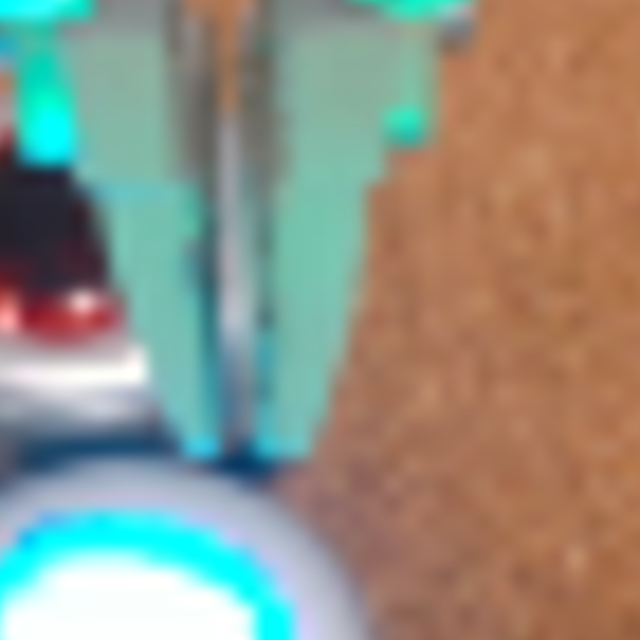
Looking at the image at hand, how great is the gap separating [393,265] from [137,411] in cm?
7.5

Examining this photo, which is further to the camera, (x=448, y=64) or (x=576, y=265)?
(x=448, y=64)

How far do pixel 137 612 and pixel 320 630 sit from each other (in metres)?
0.023

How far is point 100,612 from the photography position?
9.20 inches

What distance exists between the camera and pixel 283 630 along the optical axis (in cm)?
23.6

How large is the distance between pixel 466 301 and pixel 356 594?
0.085m

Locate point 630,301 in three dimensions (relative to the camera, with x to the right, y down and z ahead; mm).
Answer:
(52, -3, 321)

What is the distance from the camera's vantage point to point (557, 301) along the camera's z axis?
1.052 ft

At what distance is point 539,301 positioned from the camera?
0.321 m

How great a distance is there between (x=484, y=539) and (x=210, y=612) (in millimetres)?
70

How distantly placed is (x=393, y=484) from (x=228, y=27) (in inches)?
4.20

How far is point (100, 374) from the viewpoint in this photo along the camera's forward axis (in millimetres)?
264

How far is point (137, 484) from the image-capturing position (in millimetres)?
249

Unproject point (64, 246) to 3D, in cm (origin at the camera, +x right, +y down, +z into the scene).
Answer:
(-3.6, -1.0, 27.2)

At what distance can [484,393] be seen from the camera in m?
0.309

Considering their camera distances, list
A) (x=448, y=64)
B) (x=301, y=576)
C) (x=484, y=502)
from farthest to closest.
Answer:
1. (x=448, y=64)
2. (x=484, y=502)
3. (x=301, y=576)

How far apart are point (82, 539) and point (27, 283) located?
45 mm

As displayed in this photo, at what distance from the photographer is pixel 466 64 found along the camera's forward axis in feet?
1.169

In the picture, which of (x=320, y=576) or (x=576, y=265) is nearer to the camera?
(x=320, y=576)

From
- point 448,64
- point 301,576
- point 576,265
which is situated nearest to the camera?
point 301,576

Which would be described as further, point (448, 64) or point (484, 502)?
point (448, 64)

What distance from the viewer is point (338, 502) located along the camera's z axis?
29.7cm

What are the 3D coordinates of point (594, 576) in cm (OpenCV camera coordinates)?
(4.1, 3.8, 28.8)
